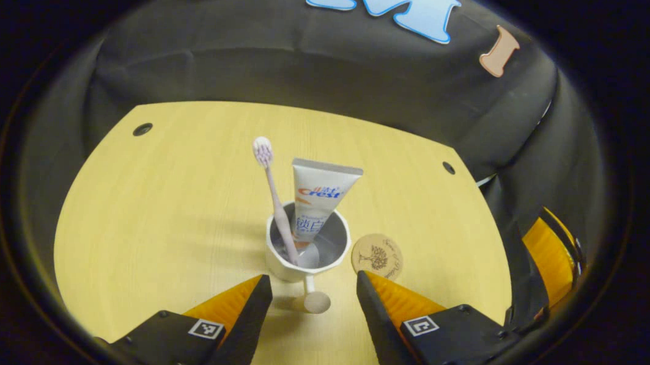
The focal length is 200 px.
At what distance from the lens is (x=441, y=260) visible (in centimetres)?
33.6

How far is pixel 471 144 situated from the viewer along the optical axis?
0.675 m

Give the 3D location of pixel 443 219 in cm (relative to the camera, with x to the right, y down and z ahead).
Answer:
(29.9, 9.9, 42.0)

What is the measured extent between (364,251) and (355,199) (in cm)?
11.6

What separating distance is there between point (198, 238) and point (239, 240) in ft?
0.212

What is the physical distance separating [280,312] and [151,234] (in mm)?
237

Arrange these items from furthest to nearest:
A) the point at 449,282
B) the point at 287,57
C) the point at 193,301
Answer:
the point at 287,57 → the point at 449,282 → the point at 193,301

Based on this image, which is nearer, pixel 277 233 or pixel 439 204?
pixel 277 233

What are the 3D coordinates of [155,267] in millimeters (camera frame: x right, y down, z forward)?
(-244, 134, 175)

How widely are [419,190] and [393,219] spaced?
5.99 inches

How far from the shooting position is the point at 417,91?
511mm

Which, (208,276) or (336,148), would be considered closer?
(208,276)

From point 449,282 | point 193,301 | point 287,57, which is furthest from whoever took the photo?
point 287,57

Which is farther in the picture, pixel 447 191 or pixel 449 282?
pixel 447 191

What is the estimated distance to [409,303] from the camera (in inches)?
3.42

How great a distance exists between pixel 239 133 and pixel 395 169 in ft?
1.306

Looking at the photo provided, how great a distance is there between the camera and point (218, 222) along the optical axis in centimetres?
26.1

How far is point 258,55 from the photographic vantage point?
407 millimetres

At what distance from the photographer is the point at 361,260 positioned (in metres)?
0.292

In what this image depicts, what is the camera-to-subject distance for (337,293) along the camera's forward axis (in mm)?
243

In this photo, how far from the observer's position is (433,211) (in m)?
0.428

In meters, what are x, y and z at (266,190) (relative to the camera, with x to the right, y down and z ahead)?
(-0.101, 0.016, 0.329)

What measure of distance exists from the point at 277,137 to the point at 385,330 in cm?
44.5
